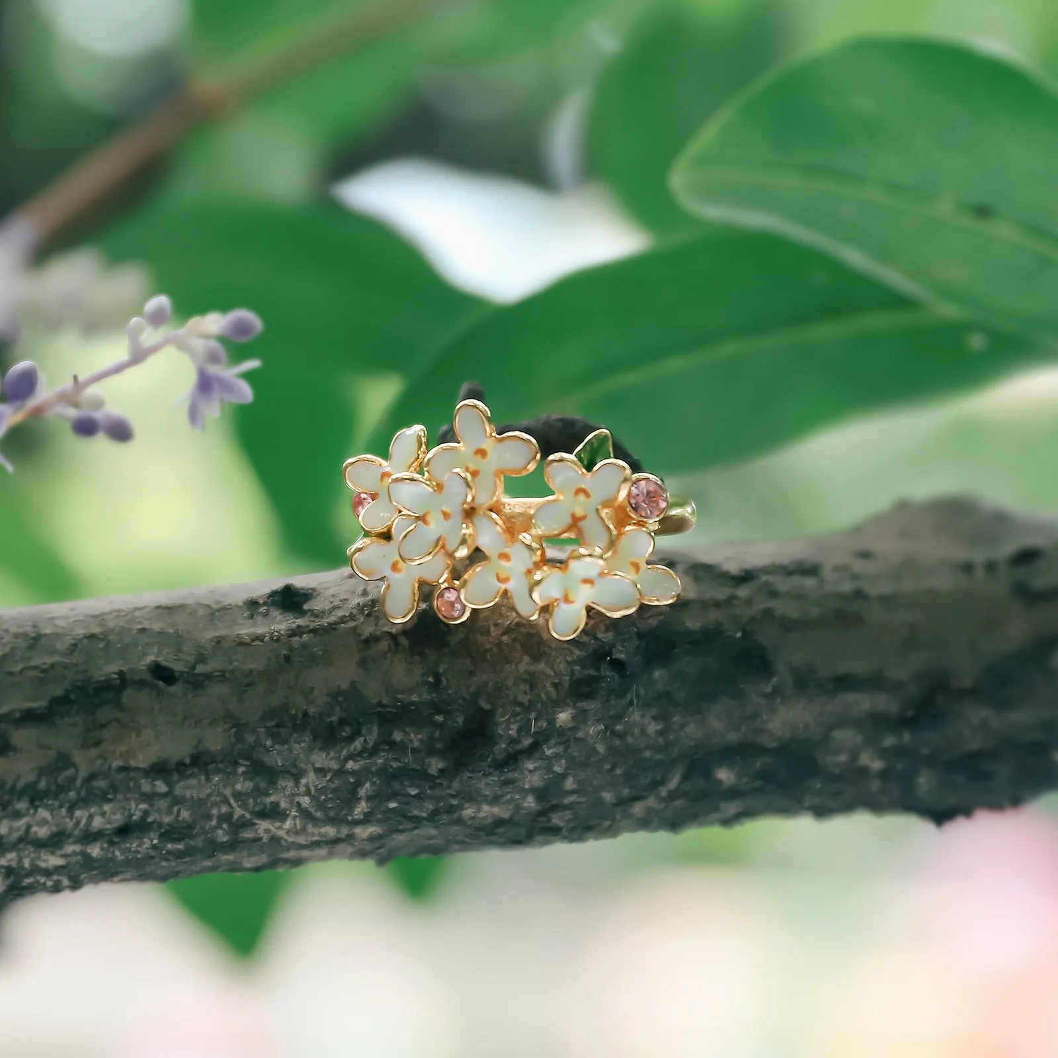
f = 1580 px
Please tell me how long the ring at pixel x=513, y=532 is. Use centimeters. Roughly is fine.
2 cm
